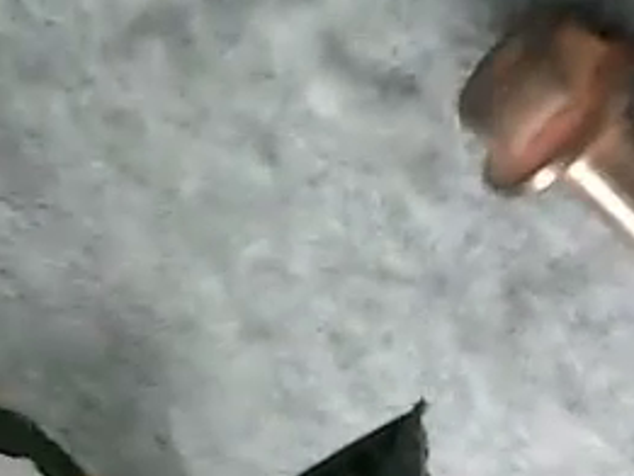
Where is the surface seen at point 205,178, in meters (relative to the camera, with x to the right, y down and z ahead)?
(-0.015, -0.008, 0.157)

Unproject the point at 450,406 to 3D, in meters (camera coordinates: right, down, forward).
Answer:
(0.020, 0.025, 0.163)

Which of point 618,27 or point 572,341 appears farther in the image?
point 572,341

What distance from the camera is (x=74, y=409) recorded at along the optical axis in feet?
0.693

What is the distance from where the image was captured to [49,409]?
0.215 meters

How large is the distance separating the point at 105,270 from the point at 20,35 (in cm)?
4.1

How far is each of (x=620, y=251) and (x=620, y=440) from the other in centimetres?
3.4

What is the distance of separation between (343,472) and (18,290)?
0.303 ft

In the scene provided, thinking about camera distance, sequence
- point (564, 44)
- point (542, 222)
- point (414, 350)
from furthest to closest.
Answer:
point (414, 350) → point (542, 222) → point (564, 44)

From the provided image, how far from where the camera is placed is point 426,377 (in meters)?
0.161

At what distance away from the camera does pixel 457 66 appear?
0.415 ft

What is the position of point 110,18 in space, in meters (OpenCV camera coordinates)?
(-0.026, -0.028, 0.147)

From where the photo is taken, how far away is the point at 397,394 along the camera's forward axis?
0.547 feet

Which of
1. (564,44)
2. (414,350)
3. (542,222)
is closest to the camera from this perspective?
(564,44)

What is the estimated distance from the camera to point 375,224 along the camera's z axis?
5.81 inches

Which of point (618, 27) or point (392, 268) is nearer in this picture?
point (618, 27)

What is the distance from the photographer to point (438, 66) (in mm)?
128

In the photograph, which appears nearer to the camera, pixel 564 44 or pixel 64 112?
pixel 564 44

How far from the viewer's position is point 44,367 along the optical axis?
0.207m

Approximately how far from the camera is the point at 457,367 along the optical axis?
0.515ft

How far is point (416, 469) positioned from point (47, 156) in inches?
3.01

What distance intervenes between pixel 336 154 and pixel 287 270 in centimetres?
2.5

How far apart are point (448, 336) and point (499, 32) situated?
49mm
